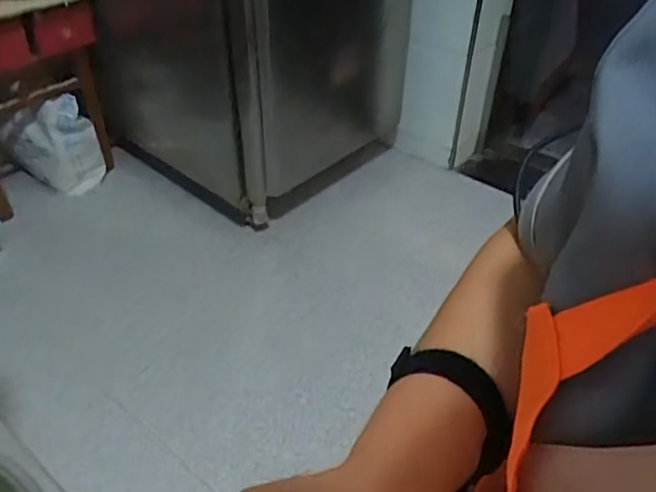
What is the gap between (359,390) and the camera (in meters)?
1.18

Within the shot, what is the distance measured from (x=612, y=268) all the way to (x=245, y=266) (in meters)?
1.33

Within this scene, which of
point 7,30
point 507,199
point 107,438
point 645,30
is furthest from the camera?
point 507,199

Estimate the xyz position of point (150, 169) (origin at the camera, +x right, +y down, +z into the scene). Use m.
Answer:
(-0.495, -0.214, 1.649)

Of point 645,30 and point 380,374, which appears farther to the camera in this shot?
point 380,374

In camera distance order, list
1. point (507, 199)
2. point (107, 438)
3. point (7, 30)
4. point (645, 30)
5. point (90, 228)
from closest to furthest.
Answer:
point (645, 30)
point (107, 438)
point (7, 30)
point (90, 228)
point (507, 199)

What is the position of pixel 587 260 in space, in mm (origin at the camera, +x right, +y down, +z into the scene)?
(105, 6, 247)

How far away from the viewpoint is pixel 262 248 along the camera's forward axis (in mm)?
1553

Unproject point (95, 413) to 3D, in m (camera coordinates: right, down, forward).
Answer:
(-0.469, 0.338, 1.188)

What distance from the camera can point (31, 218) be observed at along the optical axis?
1.56 m

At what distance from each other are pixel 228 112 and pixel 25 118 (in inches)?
21.25

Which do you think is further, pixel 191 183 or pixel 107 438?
pixel 191 183

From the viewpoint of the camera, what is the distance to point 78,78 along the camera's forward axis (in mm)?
1531

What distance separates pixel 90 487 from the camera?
105.2 centimetres

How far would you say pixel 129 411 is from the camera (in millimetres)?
1207

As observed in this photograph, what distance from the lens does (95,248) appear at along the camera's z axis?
5.283 feet

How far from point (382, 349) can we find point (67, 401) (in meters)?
0.65

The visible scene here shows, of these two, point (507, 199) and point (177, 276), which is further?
point (507, 199)

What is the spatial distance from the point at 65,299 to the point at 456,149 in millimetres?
1177

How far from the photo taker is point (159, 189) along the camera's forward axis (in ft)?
5.39

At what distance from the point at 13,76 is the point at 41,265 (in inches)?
18.94

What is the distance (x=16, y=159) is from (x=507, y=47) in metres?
1.39

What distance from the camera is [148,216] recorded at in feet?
5.32
